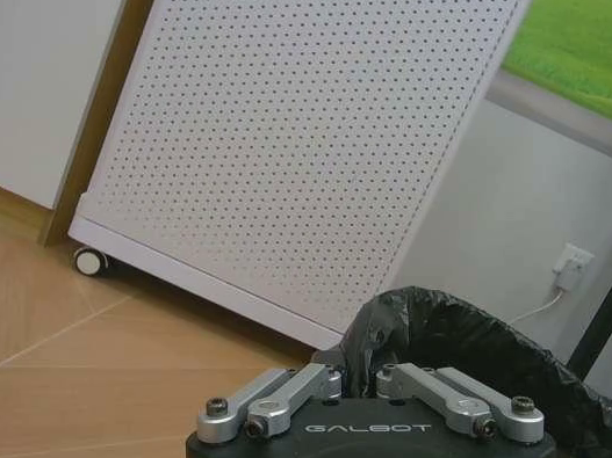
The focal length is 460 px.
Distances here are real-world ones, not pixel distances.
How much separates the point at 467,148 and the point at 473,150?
28 mm

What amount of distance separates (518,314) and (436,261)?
288mm

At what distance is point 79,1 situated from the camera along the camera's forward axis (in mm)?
809

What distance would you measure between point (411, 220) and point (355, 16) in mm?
338

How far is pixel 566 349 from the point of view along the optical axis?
1.278 metres

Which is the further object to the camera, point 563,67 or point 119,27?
point 563,67

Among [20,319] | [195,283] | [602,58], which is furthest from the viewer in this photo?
[602,58]

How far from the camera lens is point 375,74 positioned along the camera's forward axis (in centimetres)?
74.5

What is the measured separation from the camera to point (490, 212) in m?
1.262

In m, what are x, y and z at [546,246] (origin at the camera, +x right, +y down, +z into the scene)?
(0.678, 0.049, 1.255)

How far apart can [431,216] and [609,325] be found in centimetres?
53.4

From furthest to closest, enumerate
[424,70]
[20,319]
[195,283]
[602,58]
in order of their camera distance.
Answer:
[602,58] → [195,283] → [424,70] → [20,319]

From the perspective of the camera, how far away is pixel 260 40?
75.6 centimetres

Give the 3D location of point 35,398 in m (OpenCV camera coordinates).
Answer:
(-0.295, 0.186, 0.504)

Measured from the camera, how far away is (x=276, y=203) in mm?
784

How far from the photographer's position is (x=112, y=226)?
0.818 metres

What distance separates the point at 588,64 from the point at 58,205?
4.282 feet

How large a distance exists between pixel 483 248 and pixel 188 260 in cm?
84.7

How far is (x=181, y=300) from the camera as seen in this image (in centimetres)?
91.2

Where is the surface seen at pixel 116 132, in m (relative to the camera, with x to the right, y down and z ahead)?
(-0.319, -0.162, 0.800)

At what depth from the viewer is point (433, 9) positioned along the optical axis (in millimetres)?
725

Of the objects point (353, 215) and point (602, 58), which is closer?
point (353, 215)

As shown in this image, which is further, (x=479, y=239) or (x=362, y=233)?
(x=479, y=239)
